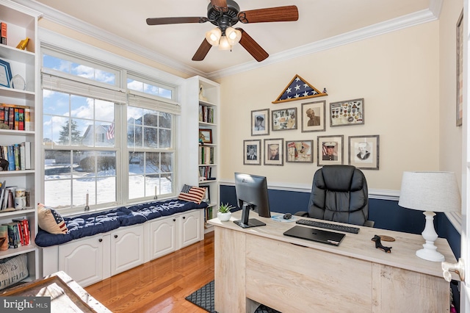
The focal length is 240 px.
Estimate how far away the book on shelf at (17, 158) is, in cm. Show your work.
Edges: (16, 143), (17, 170)
Real size ≈ 23.5 cm
Size in pixels = √((17 - 16)² + (170 - 143)²) = 27 px
Depth = focal length · real size / size in pixels = 240 · 23.5 / 27 = 208.9 cm
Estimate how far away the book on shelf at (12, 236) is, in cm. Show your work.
Edges: (9, 222), (15, 248)
Real size ≈ 23.1 cm
Size in pixels = √((15 - 9)² + (248 - 222)²) = 27 px
Depth = focal length · real size / size in pixels = 240 · 23.1 / 27 = 205.3 cm
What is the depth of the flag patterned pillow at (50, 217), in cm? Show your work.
Edges: (37, 215), (68, 229)
Real size ≈ 30.7 cm
Size in pixels = √((68 - 37)² + (229 - 215)²) = 34 px
Depth = focal length · real size / size in pixels = 240 · 30.7 / 34 = 216.7 cm
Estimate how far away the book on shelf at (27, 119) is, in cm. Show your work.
Edges: (27, 108), (27, 130)
Real size ≈ 20.8 cm
Size in pixels = 130 - 108 = 22 px
Depth = focal length · real size / size in pixels = 240 · 20.8 / 22 = 226.9 cm
